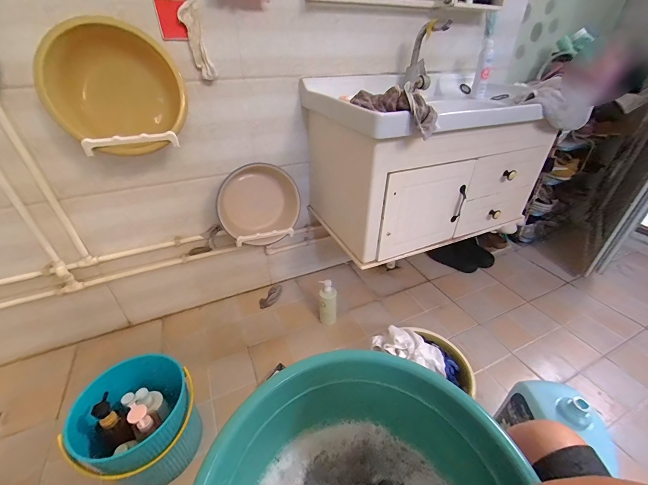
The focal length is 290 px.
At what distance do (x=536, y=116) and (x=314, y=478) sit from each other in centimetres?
113.7

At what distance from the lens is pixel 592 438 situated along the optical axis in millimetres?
590

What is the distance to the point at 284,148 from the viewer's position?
1112mm

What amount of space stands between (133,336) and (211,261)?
16.74 inches

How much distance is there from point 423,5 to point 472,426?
4.104 feet

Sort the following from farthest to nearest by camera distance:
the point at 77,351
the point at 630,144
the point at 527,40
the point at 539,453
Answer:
the point at 630,144 > the point at 527,40 > the point at 77,351 > the point at 539,453

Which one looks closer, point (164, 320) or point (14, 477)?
point (14, 477)

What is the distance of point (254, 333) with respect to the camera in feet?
4.03

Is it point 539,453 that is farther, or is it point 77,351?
point 77,351

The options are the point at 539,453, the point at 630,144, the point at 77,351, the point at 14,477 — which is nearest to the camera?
the point at 539,453

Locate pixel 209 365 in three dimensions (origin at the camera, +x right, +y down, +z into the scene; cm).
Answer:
(-40.7, 43.7, 102.9)

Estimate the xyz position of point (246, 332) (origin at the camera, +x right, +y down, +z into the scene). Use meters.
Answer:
(-0.330, 0.382, 1.232)

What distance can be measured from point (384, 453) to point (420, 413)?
0.11m

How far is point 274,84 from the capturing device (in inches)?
36.88

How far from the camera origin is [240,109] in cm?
94.8

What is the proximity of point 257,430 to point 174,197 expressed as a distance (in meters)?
0.85

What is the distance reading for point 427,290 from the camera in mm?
1432

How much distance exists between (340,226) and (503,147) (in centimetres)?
62.2

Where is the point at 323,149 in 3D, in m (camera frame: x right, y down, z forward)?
(-0.002, -0.345, 1.077)

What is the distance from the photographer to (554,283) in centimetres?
143.5

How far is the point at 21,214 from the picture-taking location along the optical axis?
837mm

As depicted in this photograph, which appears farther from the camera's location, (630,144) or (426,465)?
(630,144)

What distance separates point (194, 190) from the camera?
1.05 metres
